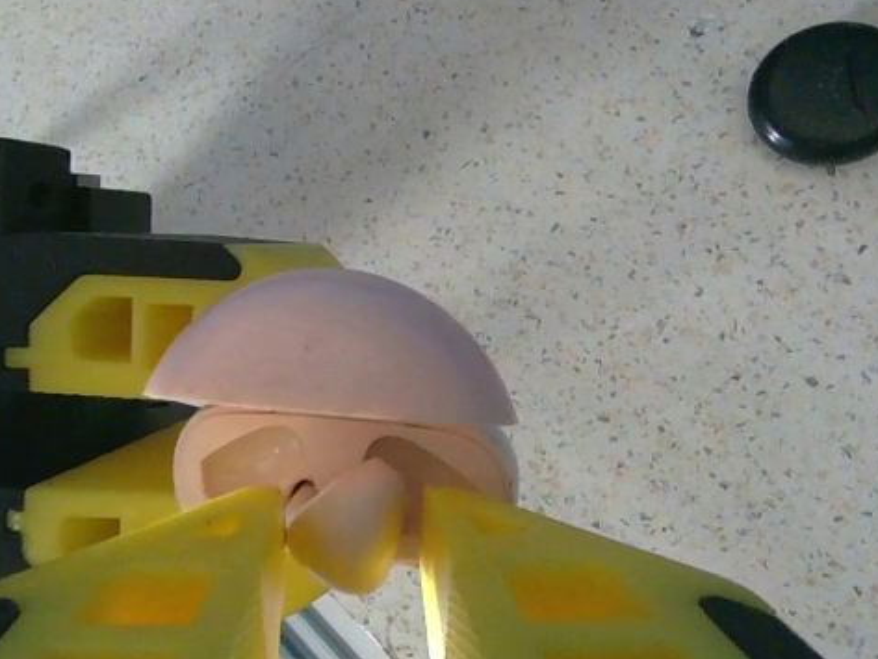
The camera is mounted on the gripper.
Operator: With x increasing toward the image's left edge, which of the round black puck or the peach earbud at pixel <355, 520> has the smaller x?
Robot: the round black puck
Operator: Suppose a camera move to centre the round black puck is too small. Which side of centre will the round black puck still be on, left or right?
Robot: right
